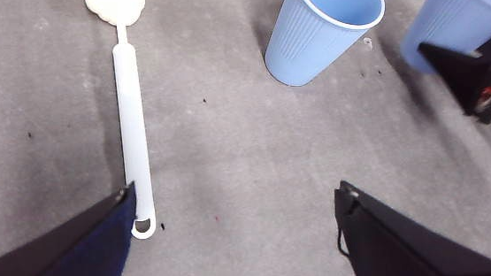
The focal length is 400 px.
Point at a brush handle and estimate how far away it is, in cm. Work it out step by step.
Pixel: (133, 127)
Opposite edges: (122, 42), (145, 238)
Size in pixels = √((145 - 122)² + (238 - 42)²) = 197 px
True size ≈ 16.9 cm
Distance = focal length · true size / size in pixels = 400 · 16.9 / 197 = 34.3 cm
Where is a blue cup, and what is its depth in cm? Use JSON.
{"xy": [333, 3], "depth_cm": 39.0}
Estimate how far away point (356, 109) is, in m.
0.43
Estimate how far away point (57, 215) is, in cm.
29.1
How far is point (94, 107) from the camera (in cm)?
34.1
